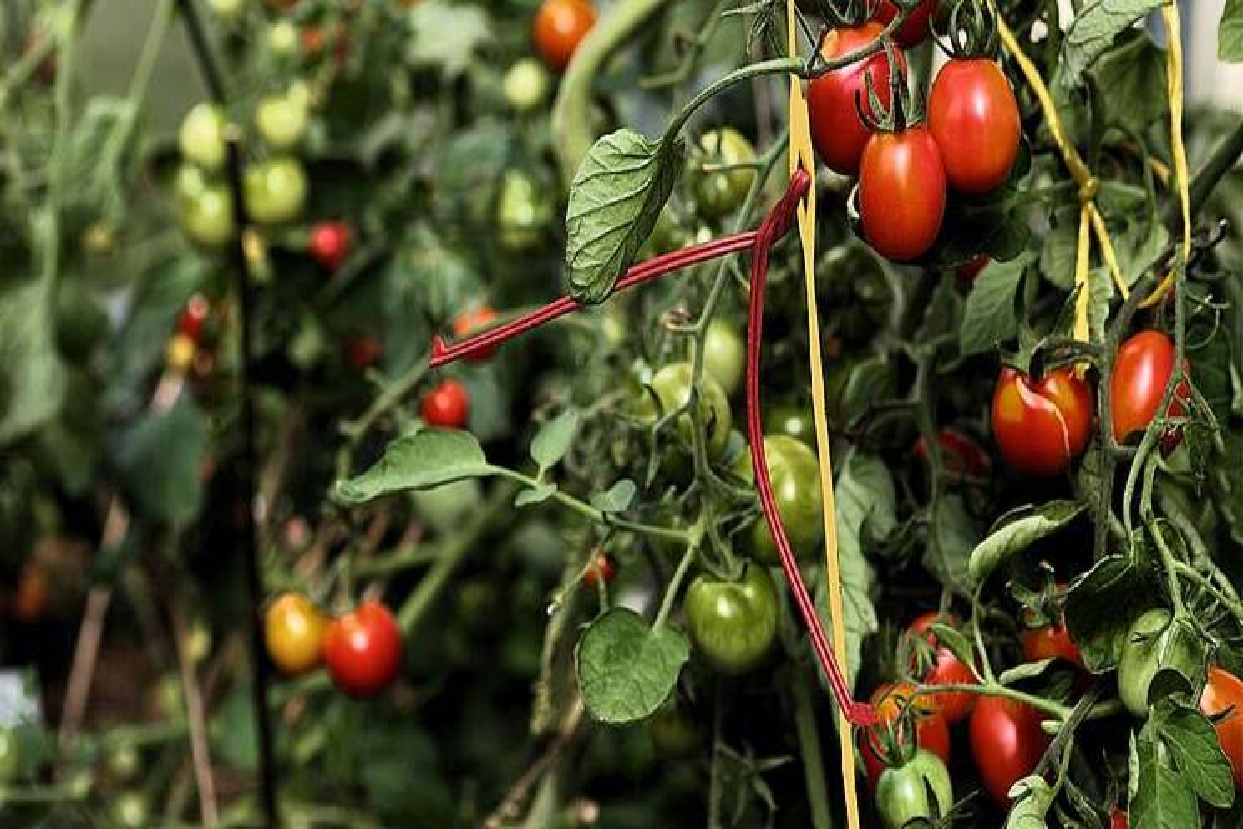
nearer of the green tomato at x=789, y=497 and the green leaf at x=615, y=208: green leaf
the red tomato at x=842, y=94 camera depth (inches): 26.9
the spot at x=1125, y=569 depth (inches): 26.9
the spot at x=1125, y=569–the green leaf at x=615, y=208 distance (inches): 6.6
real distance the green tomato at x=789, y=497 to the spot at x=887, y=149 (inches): 6.5
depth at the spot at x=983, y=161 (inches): 27.2
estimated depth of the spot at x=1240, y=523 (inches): 31.2
